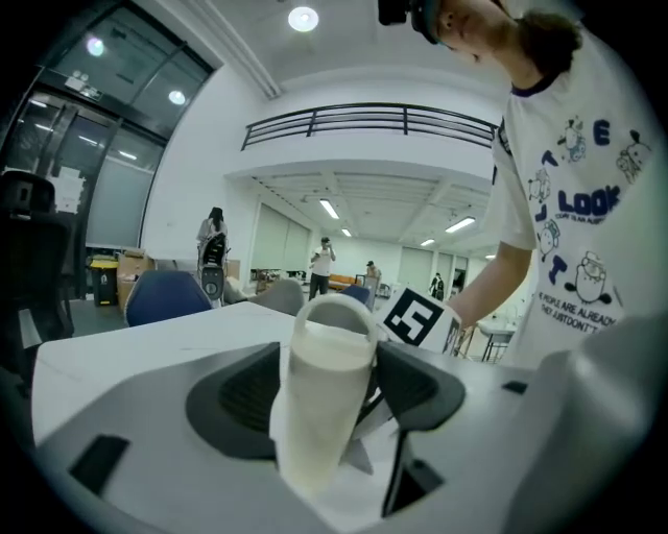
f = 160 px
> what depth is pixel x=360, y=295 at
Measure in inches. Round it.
49
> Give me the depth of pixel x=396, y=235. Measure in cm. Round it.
513
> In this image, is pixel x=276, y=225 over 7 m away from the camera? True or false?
False.
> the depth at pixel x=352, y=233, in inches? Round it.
220
